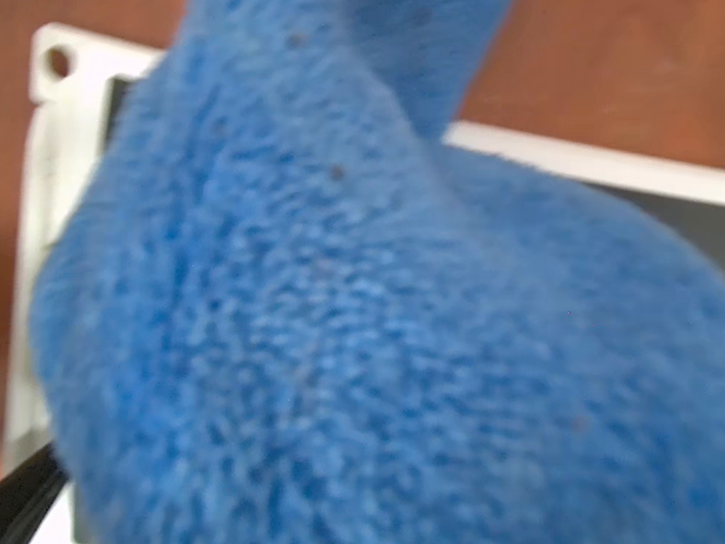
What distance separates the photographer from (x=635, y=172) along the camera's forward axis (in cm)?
13.6

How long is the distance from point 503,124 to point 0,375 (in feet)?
0.563

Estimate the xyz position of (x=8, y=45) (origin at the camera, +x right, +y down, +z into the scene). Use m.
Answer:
(-0.101, -0.061, 0.144)

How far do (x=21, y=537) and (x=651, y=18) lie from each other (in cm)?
18.9

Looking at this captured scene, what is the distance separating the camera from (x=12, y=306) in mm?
159

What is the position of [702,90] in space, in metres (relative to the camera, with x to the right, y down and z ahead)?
(0.097, -0.048, 0.131)

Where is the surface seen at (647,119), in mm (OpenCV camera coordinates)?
(82, -41, 134)

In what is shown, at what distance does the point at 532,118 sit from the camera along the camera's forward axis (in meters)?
0.136

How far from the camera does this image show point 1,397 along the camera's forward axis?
0.542ft

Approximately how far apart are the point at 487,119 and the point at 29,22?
133 mm

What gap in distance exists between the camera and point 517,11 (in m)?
0.131

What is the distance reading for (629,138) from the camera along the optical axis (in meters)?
0.135

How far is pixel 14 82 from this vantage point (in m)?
0.146

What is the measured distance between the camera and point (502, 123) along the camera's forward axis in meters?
0.137

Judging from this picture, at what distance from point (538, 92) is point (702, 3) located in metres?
0.050

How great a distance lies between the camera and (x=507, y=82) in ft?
0.441
